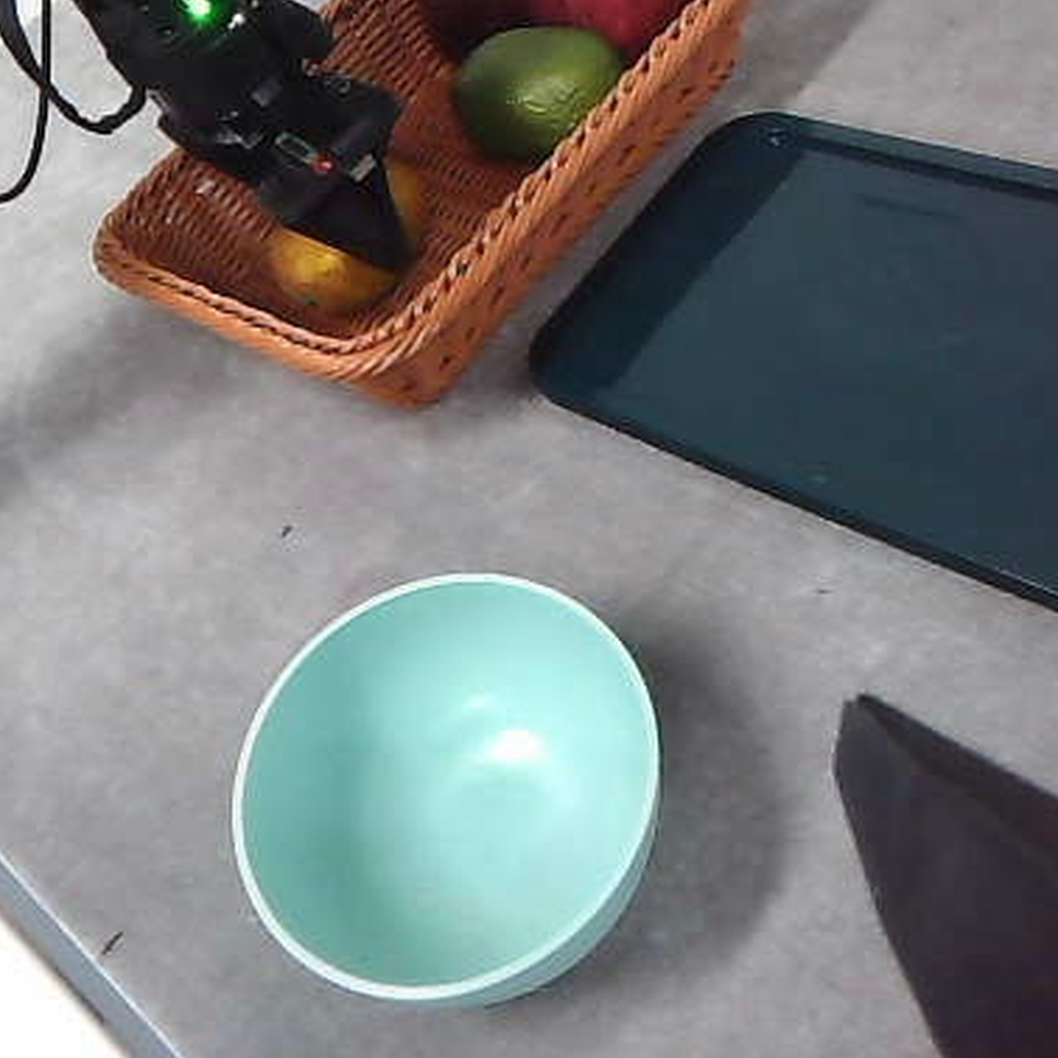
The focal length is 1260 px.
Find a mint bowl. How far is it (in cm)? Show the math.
Pixel: (446, 790)
Endpoints: (446, 577), (446, 1006)
Apparent size = 1006 - 577 = 429 px
Physical size ≈ 12.0 cm
Distance from the camera = focal length * physical size / apparent size = 1260 * 12.0 / 429 = 35.2 cm
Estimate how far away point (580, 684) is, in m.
0.367
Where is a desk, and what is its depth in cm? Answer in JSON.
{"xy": [12, 468], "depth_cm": 56.8}
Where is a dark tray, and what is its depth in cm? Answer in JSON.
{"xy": [939, 370], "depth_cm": 42.1}
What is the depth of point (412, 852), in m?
0.377
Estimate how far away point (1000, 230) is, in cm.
44.8
